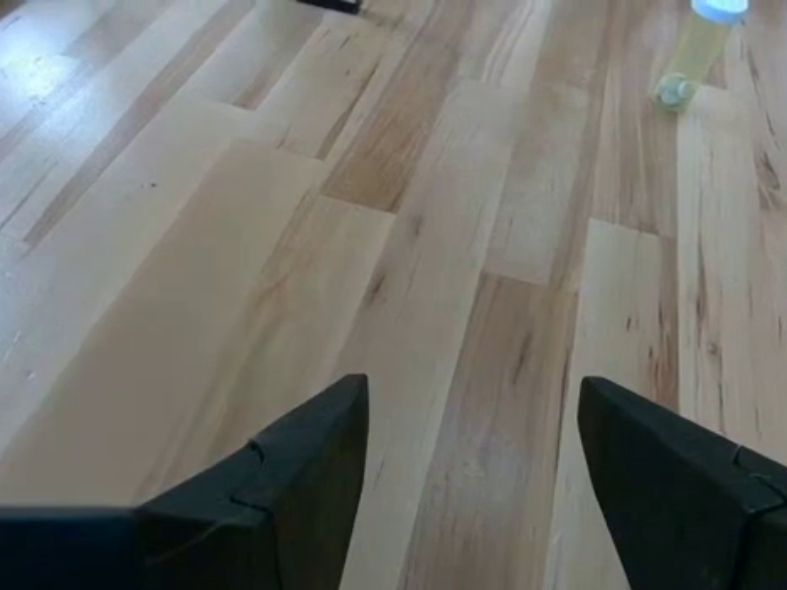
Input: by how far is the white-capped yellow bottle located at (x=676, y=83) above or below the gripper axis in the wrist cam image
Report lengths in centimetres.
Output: 7.1 cm up
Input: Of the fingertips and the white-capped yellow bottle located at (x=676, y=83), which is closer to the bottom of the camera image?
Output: the fingertips
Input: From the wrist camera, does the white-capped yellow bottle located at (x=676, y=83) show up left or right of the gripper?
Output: right
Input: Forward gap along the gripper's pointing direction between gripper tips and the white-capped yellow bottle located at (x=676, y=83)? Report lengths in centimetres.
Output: ~24.0 cm
